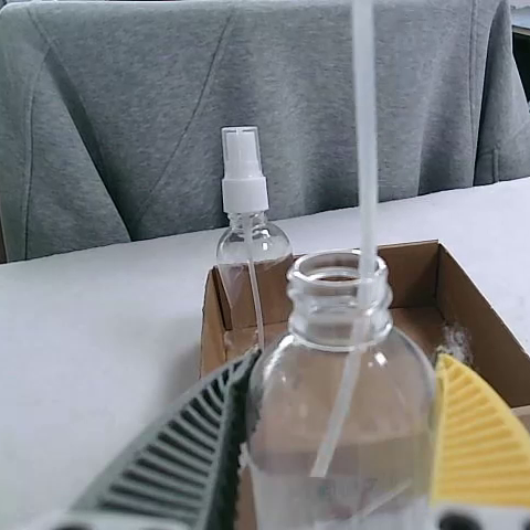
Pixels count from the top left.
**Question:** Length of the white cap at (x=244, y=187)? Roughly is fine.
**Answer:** 4 cm

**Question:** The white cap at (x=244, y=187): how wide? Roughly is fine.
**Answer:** 2 cm

